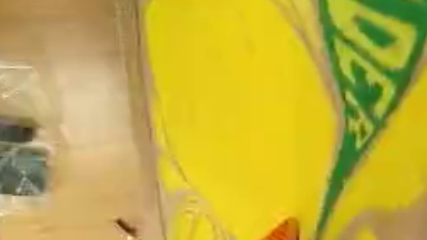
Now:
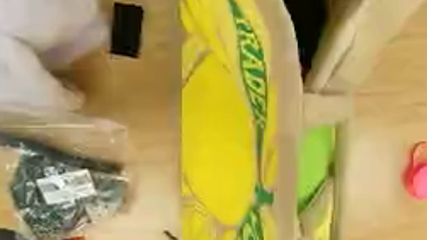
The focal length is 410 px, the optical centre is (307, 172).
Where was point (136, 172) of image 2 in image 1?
[62, 135]
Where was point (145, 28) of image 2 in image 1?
out of view
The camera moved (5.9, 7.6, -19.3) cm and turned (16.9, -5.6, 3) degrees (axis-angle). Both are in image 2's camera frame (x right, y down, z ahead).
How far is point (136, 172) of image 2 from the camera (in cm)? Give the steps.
In image 1: (62, 135)
Lens distortion: small
Without the rotation = (62, 135) rotated by (-16.9, 5.6, -3) degrees = (111, 268)
Shift in y = 268 − 172 = 96 px
Pixels from centre = 268 − 172 = 96 px
Depth = (focal length × move down − pixels from centre × move ahead) ÷ shift = (410 × 7.6 − 96 × (-19.3)) ÷ 96 = (3116 − (-1852.8)) ÷ 96 = 4968.8 ÷ 96 = 51.8 cm
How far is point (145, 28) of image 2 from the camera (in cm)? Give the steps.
In image 1: out of view, so can't triangulate
Depth by eye ≈ 48.9 cm
